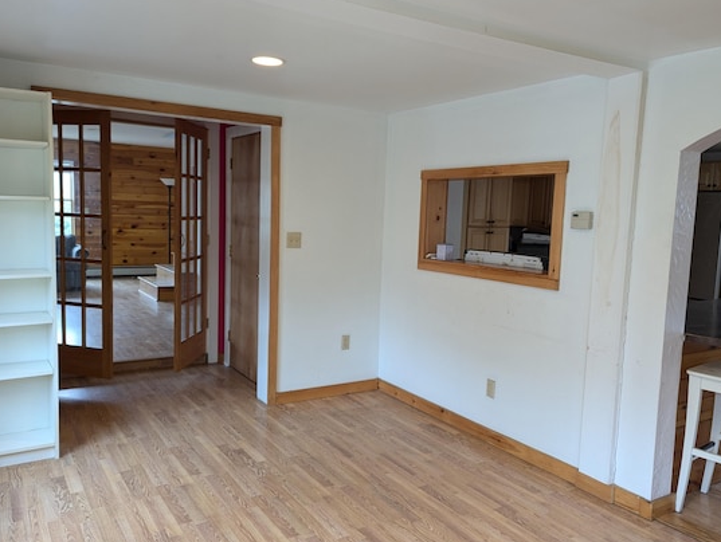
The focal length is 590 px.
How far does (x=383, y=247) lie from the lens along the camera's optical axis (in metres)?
4.67

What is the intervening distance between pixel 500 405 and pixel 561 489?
2.15ft

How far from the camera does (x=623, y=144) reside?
9.39 feet

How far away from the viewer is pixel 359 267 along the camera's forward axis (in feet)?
15.0

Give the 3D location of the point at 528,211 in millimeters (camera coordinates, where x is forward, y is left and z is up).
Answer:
(5659, -1606, 571)

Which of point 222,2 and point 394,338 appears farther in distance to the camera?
point 394,338

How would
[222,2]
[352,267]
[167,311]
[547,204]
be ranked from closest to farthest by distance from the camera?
[222,2], [352,267], [547,204], [167,311]

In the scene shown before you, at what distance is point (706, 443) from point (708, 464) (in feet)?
0.37

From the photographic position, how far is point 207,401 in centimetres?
430

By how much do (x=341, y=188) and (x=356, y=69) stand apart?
1.38 meters

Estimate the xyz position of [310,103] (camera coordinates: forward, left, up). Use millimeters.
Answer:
(4189, 353, 1185)

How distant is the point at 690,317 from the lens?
134 inches

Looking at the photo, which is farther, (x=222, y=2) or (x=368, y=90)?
(x=368, y=90)

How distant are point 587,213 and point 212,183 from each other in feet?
10.9

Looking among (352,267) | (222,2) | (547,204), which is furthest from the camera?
(547,204)

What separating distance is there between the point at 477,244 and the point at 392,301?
152cm

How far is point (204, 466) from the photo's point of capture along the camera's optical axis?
10.6ft

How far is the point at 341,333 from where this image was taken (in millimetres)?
4536

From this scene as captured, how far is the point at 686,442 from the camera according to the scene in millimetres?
2838

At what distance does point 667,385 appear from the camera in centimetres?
281

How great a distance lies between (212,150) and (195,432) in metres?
2.56

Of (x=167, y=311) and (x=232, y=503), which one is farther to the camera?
(x=167, y=311)

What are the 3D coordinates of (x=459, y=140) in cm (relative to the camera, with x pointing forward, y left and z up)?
(393, -66, 87)
